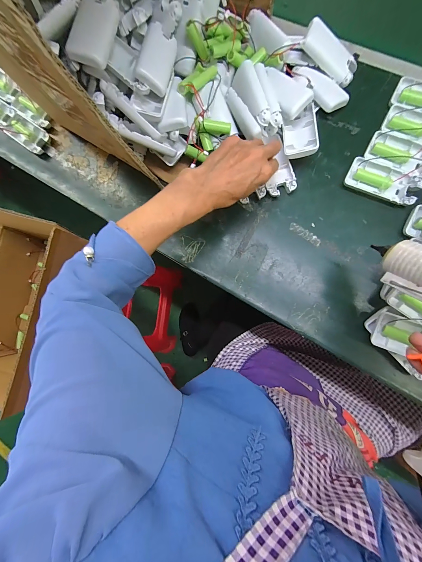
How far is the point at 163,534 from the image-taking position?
123 mm

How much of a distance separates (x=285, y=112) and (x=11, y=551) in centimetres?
46.3

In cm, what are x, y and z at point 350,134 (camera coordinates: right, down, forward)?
(21.1, -22.3, 35.6)

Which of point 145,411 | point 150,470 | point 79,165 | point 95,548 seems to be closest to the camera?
point 95,548

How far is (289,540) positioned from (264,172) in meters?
0.326

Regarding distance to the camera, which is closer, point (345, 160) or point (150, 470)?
point (150, 470)

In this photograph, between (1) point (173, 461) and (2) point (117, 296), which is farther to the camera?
(2) point (117, 296)

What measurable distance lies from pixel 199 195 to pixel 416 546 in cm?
38.4

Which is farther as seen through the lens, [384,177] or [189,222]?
[384,177]

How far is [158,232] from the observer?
26.6 cm

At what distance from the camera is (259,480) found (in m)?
0.180

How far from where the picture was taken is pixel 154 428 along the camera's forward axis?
185mm

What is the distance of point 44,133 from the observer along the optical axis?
418 millimetres

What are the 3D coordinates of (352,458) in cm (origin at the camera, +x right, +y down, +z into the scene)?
(17.9, 22.5, 29.7)

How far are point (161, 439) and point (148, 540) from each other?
0.063 m

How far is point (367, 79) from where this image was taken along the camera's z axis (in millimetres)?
359

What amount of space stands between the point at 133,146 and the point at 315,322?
1.271ft

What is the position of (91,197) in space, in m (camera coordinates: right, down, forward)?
(-0.206, -0.143, 0.404)

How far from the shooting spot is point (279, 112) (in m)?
0.324

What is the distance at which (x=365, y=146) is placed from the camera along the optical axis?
34.3cm

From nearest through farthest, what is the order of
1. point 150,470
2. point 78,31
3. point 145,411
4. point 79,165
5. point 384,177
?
point 150,470 < point 145,411 < point 78,31 < point 384,177 < point 79,165

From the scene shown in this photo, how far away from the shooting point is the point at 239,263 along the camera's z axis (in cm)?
36.3

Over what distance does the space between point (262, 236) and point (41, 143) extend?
0.425 m
